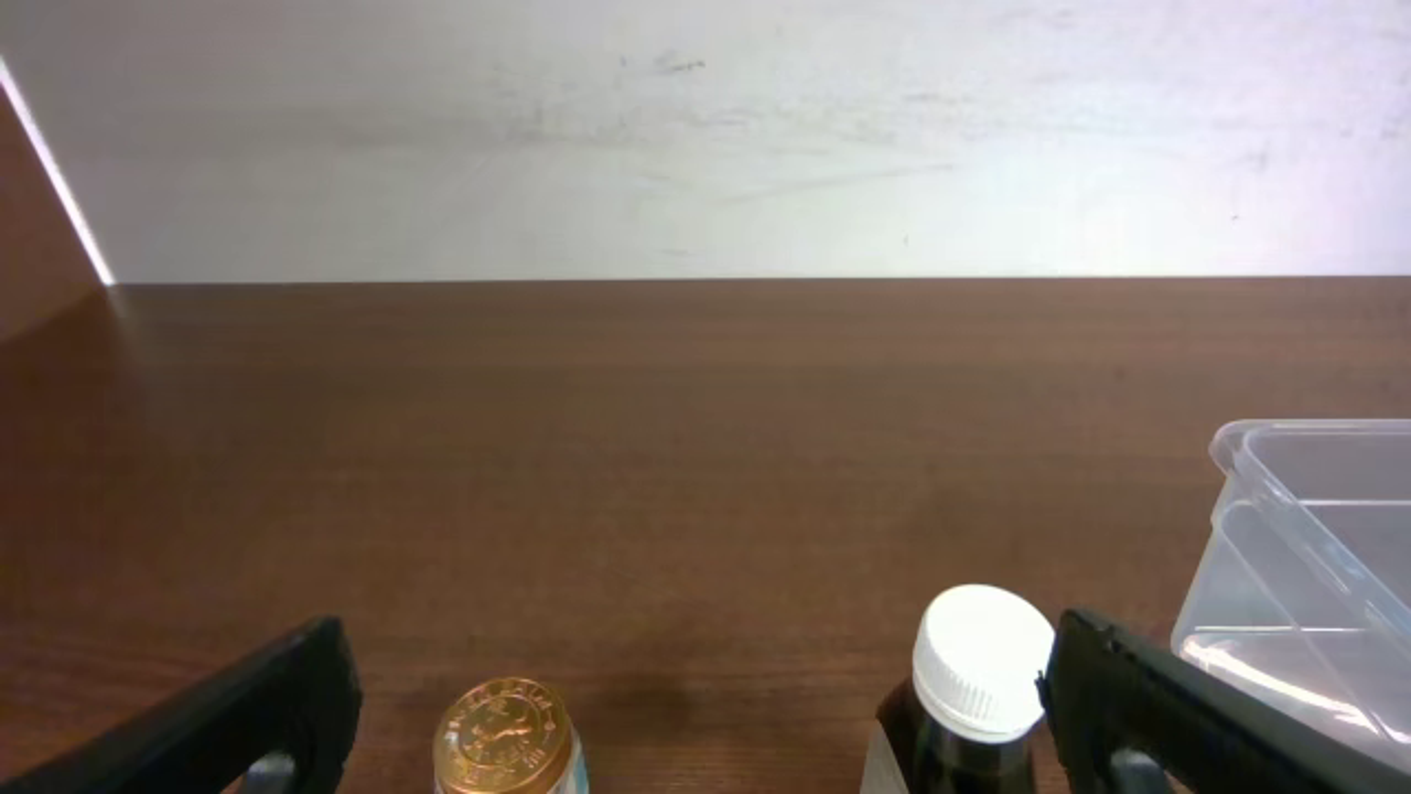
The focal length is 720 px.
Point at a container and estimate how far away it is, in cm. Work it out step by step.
Position in the image: (508, 748)
Endpoints: (435, 735), (576, 735)
Apparent span = 576 - 435 = 141 px
True span: about 4.1 cm
Depth = focal length * true span / apparent span = 720 * 4.1 / 141 = 20.9 cm
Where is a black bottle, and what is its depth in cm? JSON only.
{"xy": [957, 717], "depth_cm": 15.7}
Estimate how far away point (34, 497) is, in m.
0.38
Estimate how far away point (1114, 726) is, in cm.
8.0
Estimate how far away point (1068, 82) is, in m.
0.53
